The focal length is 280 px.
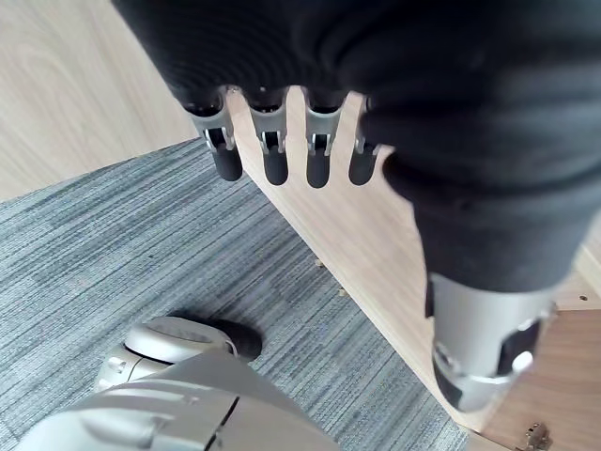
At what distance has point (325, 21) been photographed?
4.6 cm

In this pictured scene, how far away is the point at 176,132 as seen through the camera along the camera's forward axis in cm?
54.2

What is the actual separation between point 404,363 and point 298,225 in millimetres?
377

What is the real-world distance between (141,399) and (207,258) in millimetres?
481

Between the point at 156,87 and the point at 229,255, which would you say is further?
the point at 229,255

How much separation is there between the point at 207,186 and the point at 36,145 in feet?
0.894

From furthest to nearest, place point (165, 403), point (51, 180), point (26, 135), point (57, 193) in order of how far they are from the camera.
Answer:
point (57, 193) > point (51, 180) > point (26, 135) > point (165, 403)

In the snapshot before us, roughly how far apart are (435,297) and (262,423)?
0.096 metres

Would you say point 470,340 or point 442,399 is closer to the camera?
point 470,340

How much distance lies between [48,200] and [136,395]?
1.972 feet

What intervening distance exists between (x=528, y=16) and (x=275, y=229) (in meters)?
0.605

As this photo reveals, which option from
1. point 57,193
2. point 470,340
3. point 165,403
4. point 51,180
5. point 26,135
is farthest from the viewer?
point 57,193

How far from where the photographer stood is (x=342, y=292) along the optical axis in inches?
24.78

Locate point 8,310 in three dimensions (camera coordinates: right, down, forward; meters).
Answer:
(-0.508, 0.130, 0.478)

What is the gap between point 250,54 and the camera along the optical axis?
0.204ft

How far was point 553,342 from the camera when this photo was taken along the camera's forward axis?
59.7 cm

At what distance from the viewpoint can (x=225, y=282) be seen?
576 mm

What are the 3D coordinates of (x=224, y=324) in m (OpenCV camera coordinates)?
(-0.163, 0.176, 0.553)

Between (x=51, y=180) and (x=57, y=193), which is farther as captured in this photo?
(x=57, y=193)

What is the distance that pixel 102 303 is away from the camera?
1.691 feet

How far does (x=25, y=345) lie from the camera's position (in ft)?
1.549

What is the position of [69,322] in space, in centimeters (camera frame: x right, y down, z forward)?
(-41.7, 15.5, 49.6)

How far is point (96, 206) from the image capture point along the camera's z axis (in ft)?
1.813
